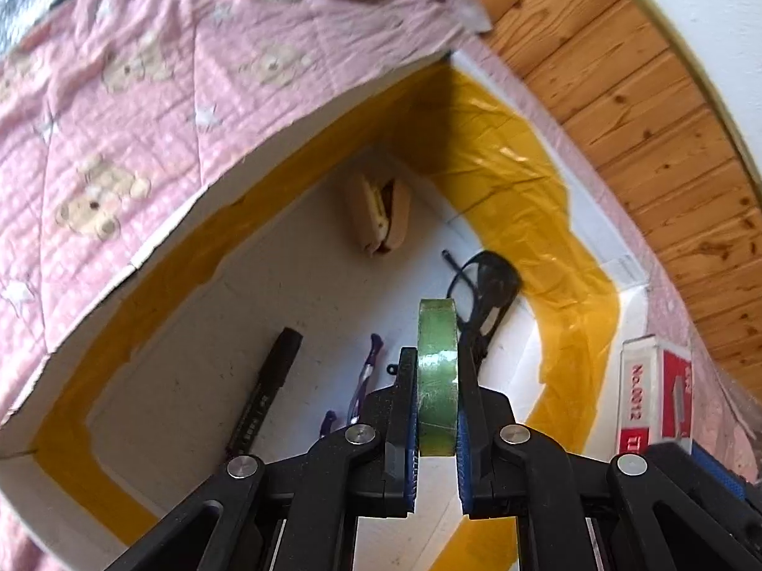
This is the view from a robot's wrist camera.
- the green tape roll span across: 0.4 inches
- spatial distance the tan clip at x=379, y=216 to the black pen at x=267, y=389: 5.3 inches
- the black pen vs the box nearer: The box
